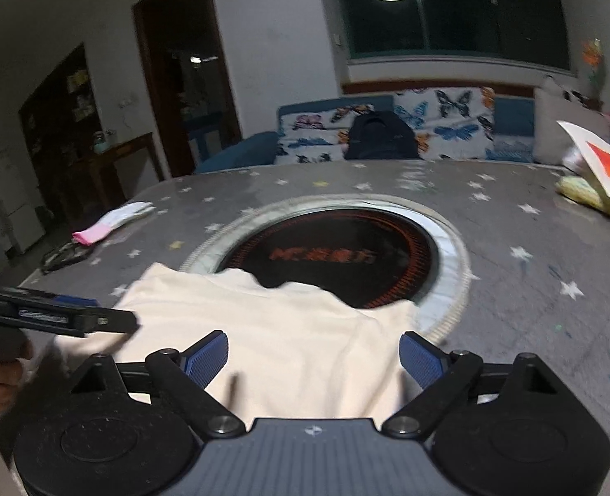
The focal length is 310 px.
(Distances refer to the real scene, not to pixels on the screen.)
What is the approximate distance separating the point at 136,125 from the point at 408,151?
7.851 ft

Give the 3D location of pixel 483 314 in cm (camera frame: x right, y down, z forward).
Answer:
(13.2, 4.9, 19.5)

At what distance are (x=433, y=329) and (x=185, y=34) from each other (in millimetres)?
3618

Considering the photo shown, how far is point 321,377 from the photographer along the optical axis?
165mm

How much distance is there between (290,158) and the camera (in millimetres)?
1717

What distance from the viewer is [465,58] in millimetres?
1762

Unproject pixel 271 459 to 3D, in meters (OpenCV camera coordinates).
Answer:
(-0.006, 0.037, 0.045)

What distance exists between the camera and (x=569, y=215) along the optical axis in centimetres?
28.3

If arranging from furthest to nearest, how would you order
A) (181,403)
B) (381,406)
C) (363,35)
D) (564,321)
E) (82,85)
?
1. (82,85)
2. (363,35)
3. (564,321)
4. (381,406)
5. (181,403)

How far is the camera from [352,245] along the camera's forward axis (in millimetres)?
324

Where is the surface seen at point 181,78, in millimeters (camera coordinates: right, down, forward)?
(-1472, -2015, 3013)

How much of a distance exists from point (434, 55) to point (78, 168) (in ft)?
10.017

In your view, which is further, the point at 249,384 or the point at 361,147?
the point at 361,147

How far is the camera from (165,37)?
84.45 inches

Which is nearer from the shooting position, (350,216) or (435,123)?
(350,216)

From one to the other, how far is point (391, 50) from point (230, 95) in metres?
1.365

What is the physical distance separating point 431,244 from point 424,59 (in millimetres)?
2284

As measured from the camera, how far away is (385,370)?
0.160 metres

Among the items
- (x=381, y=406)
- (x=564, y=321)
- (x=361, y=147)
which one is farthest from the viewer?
(x=361, y=147)

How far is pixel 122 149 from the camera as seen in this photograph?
2177 millimetres

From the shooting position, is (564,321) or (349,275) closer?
(564,321)

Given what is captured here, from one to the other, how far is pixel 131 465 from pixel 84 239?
0.570 metres

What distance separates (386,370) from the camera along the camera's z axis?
0.524ft
